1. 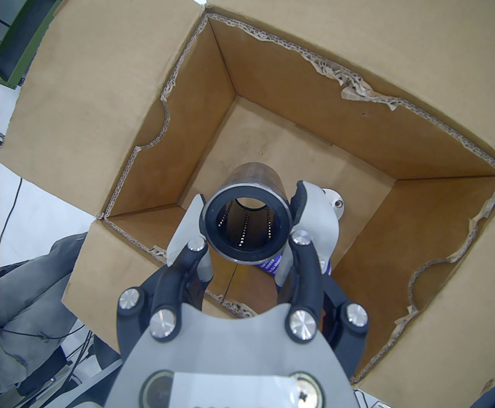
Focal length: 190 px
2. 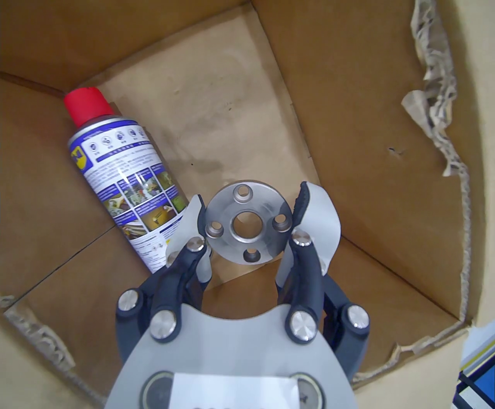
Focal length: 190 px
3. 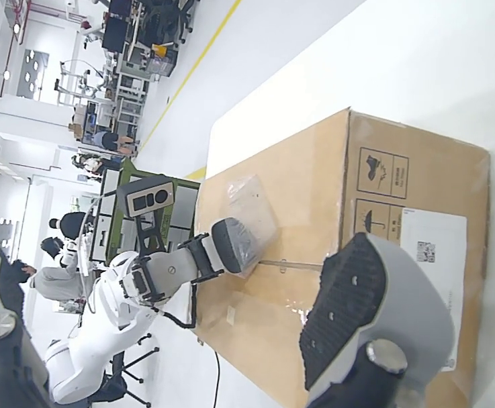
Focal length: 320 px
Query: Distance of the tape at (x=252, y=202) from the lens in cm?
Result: Around 35.8 centimeters.
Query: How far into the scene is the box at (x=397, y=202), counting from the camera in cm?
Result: Around 27.3 centimeters.
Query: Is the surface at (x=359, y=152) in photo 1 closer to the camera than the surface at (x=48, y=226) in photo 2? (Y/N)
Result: N.
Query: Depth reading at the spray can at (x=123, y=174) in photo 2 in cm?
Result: Around 14.7 centimeters.
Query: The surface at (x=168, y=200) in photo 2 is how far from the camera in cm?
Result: Around 16.6 centimeters.
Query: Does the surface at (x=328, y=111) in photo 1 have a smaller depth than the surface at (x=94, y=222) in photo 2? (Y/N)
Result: N.
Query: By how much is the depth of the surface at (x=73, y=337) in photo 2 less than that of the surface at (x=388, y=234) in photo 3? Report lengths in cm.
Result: 17.1 centimeters.
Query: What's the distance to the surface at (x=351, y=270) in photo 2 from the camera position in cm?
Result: Around 18.8 centimeters.
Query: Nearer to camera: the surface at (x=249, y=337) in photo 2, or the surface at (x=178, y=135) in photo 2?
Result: The surface at (x=249, y=337) in photo 2.
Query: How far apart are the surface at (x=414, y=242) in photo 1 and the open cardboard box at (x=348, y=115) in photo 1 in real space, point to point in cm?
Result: Around 15.5 centimeters.
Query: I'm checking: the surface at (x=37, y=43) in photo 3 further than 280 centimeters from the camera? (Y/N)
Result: Y.
